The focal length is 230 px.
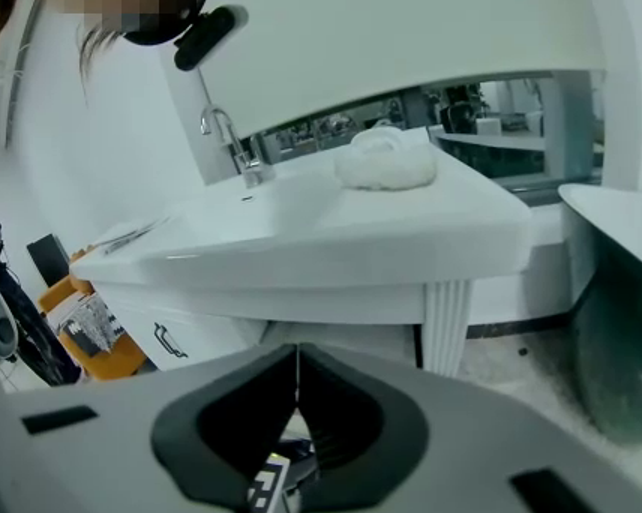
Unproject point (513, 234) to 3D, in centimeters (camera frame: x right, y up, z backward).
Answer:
(13.4, 1.2, -13.3)

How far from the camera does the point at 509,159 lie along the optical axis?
3.449 ft

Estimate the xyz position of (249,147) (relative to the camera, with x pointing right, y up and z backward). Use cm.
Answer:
(-32.7, 50.2, -94.2)

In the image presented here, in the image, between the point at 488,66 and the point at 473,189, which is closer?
the point at 473,189

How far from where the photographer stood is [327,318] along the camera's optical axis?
28.4cm

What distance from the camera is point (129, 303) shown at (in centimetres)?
47.6

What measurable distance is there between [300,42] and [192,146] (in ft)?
1.78

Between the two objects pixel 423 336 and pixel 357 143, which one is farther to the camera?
pixel 357 143

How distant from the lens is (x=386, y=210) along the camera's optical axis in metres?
0.27

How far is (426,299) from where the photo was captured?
0.23 metres

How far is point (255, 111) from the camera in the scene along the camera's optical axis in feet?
2.42

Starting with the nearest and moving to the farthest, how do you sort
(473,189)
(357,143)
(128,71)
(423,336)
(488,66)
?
(473,189) < (423,336) < (357,143) < (488,66) < (128,71)

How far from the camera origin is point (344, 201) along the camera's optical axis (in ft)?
1.12

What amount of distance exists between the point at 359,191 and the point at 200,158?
0.71 m

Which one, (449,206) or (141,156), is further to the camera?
(141,156)

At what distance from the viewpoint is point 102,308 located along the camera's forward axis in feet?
2.51

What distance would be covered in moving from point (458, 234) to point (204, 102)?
103.8 centimetres

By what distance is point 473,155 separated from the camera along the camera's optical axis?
116.1cm

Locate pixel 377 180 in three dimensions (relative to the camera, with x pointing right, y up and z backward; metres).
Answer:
(0.086, 0.112, -0.324)

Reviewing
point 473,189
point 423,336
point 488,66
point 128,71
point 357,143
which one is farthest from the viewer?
point 128,71

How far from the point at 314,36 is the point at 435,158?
641mm

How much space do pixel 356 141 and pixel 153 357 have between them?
3.081 ft

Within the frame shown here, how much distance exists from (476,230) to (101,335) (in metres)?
1.26
